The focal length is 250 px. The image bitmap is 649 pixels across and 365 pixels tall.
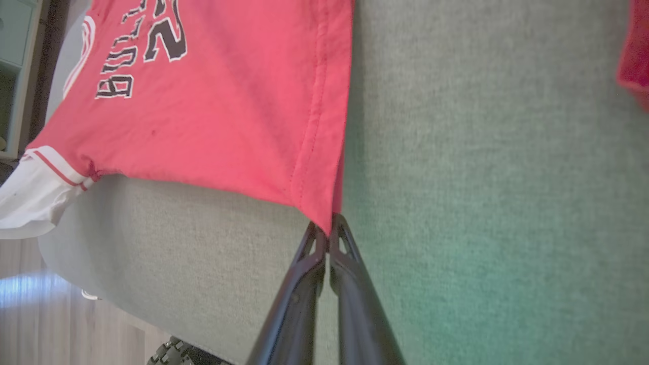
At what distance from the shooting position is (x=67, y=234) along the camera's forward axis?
0.343 metres

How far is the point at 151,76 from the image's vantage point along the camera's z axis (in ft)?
0.665

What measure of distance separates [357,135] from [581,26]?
0.097m

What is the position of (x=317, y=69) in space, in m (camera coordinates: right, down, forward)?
(-0.004, -0.068, 0.127)

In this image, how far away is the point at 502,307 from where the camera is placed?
10.4 cm

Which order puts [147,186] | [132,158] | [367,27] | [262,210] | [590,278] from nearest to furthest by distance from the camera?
1. [590,278]
2. [367,27]
3. [262,210]
4. [132,158]
5. [147,186]

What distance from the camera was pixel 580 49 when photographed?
89mm

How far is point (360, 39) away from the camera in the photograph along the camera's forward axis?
12.9cm

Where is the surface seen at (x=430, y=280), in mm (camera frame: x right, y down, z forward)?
(50, 36, 117)

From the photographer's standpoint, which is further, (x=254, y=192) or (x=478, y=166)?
(x=254, y=192)

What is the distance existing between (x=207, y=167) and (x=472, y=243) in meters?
0.157

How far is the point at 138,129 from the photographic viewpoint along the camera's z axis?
0.654 feet

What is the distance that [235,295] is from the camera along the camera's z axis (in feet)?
0.589

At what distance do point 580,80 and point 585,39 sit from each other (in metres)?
0.016

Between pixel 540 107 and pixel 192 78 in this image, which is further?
pixel 192 78

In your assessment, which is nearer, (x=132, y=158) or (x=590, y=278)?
(x=590, y=278)

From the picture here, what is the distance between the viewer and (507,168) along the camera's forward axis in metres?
0.101

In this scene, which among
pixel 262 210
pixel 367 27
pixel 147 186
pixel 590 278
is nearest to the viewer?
pixel 590 278

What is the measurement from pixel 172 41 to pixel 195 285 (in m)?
0.197

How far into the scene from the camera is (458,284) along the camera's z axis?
0.112 meters

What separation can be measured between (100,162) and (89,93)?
93 mm

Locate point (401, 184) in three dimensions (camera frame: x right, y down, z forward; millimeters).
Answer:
(37, -9, 120)

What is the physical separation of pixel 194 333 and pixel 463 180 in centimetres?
24.2
